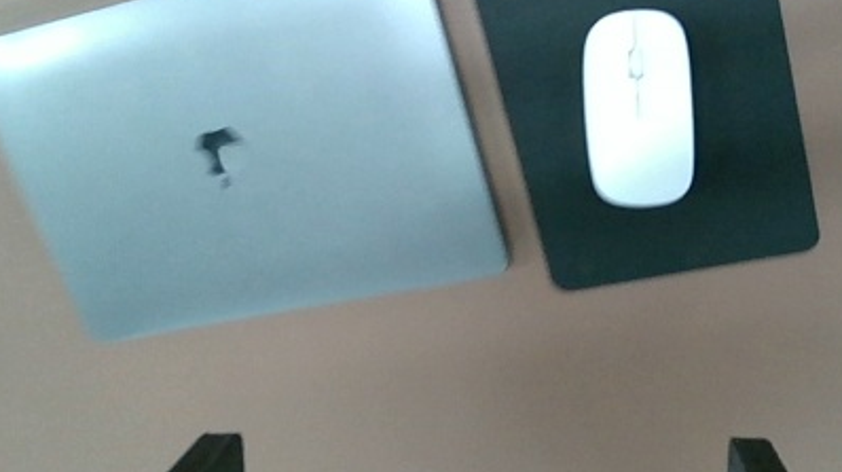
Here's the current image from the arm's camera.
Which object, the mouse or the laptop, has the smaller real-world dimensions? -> mouse
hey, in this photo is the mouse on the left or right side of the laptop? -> right
